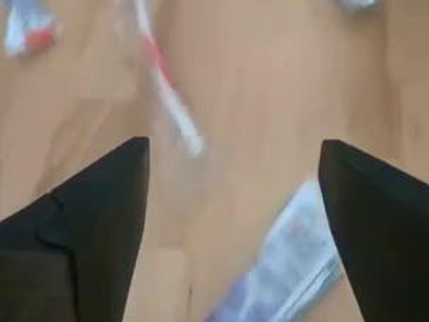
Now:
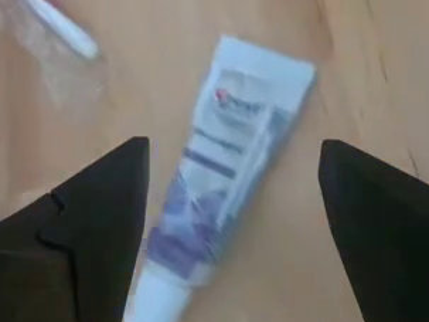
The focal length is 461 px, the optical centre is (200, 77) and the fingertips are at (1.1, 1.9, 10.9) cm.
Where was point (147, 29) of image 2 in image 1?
[249, 145]
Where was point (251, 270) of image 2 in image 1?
out of view
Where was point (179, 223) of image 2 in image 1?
[234, 318]
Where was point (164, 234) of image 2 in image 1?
out of view
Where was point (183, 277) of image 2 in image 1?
out of view
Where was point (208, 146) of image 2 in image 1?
[276, 264]
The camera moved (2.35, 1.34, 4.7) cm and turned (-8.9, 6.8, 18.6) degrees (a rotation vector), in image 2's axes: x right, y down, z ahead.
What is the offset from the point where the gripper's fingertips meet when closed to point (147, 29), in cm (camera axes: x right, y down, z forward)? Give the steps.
Match in image 1: (249, 145)
Lens distortion: small
Corrected for the turn = (249, 145) rotated by (8.9, -6.8, -18.6) degrees = (202, 64)
Parallax in x = 202 - 147 = 55 px
Pixels from centre = 202 - 200 = 2 px
Depth = (focal length * move right - pixels from centre * move ahead) / parallax = (461 * 2.35 - 2 * 4.7) / 55 = (1083.35 - 9.4) / 55 = 1073.95 / 55 = 19.5 cm
Right of the camera = (x - centre x) * depth / focal length = (147 - 200) * 19.5 / 461 = -2.2 cm
Down from the camera = (y - centre y) * depth / focal length = (29 - 77) * 19.5 / 461 = -2.0 cm
From the fingertips = (right, down, depth) - fingertips = (-2.2, -2.0, 19.5) - (1.1, 1.9, 10.9) = (-3.3, -3.9, 8.6) cm
If I closed now, would that point be between the fingertips? no
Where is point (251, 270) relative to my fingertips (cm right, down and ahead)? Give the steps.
Match in image 1: out of view, so can't triangulate
Estimated depth ~ 15.3 cm
Right of the camera = (x - centre x) * depth / focal length = (251 - 200) * 15.3 / 461 = 1.7 cm
Down from the camera = (y - centre y) * depth / focal length = (270 - 77) * 15.3 / 461 = 6.4 cm
From the fingertips = (right, down, depth) - fingertips = (1.7, 6.4, 15.3) - (1.1, 1.9, 10.9) = (0.6, 4.5, 4.4) cm
If I closed now, would that point be between the fingertips? no
